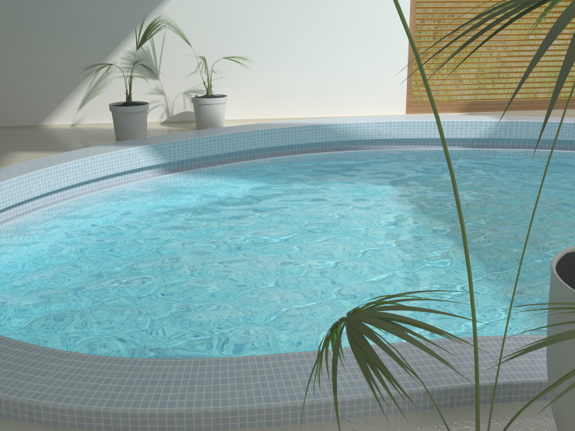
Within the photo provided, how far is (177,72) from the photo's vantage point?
26.4ft

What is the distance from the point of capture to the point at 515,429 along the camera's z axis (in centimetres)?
233

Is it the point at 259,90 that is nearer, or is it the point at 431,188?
the point at 431,188

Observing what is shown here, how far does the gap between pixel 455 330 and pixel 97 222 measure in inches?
117

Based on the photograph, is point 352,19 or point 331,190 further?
point 352,19

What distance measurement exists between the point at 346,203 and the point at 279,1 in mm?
3276

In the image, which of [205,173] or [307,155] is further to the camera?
[307,155]

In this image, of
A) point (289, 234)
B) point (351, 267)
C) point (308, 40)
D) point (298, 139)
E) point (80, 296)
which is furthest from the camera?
point (308, 40)

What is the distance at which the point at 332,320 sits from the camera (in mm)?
3690

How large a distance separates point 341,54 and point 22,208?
4306 millimetres

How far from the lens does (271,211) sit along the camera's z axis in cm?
560

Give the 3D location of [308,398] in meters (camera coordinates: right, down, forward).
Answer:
(0.07, 0.62, 2.36)

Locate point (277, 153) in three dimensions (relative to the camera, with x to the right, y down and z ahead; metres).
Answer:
(-0.11, -0.69, 7.62)

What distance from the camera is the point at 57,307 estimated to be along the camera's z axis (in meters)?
3.86

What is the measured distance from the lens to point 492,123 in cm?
780

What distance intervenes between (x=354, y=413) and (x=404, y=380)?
0.73 feet

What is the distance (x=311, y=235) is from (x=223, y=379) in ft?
8.61

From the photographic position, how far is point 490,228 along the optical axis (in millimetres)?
5172

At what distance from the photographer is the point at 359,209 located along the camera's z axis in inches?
222

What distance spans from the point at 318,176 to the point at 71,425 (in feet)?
15.3

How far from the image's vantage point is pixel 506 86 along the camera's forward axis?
50.2 ft

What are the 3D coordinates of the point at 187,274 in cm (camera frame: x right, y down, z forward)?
(-62, 37, 433)

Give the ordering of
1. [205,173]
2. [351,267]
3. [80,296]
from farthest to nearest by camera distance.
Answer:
[205,173] → [351,267] → [80,296]
